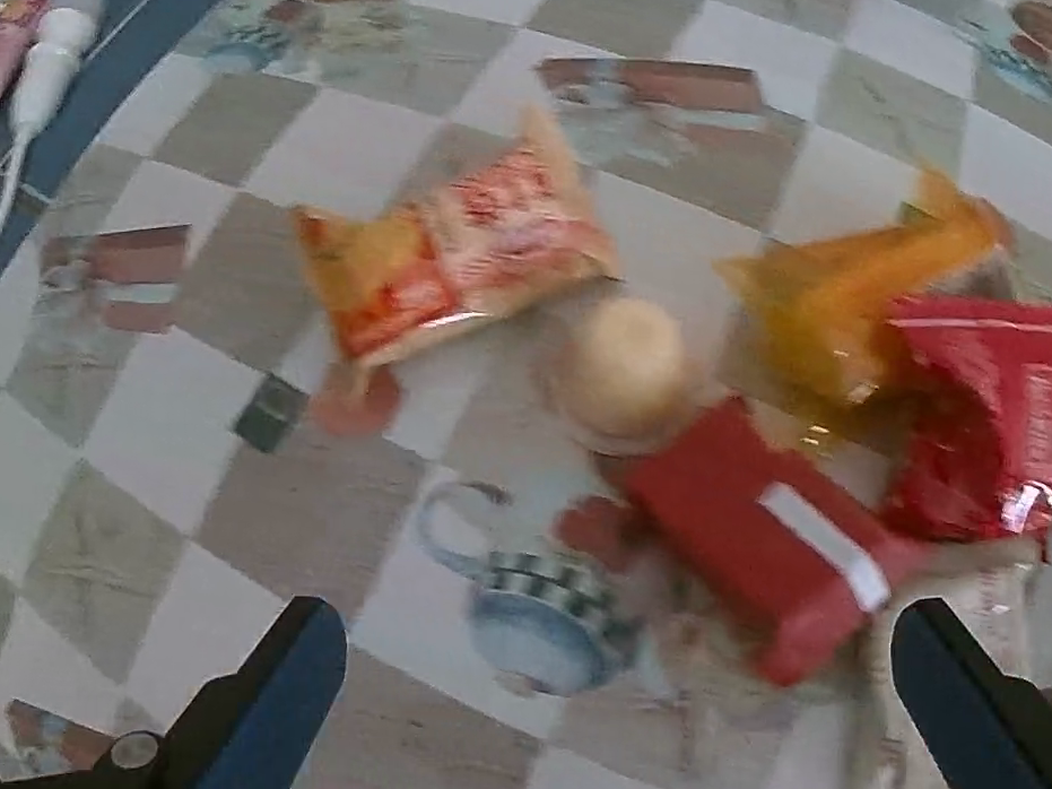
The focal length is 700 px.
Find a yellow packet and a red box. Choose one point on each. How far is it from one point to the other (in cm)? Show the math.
Yellow packet: at (866, 292), depth ≈ 18.3 cm
Red box: at (764, 540), depth ≈ 17.2 cm
Offset across the image ≈ 7.4 cm
Depth offset = 18.3 − 17.2 = 1.1 cm
Distance = √(offset across the image² + depth offset²) = √(7.4² + 1.1²) = 7.5 cm
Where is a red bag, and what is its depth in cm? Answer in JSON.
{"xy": [1001, 416], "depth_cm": 16.7}
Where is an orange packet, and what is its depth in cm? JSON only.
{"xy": [459, 252], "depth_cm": 19.7}
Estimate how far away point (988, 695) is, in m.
0.08
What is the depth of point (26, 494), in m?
0.20
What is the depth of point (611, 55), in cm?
26.8
